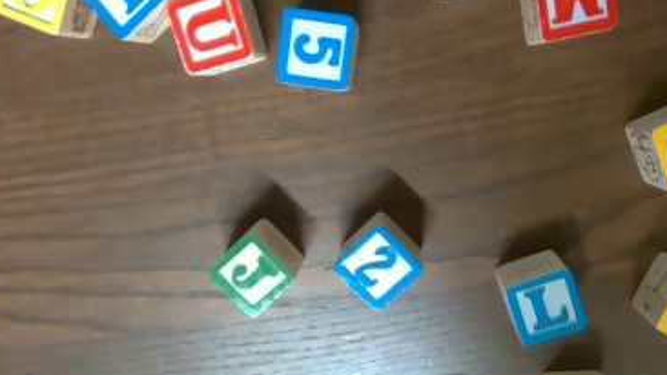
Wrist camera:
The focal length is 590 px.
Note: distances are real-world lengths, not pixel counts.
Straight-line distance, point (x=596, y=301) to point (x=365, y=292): 119 mm.
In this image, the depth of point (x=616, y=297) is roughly 285 mm.
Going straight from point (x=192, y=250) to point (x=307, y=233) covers 60 mm.
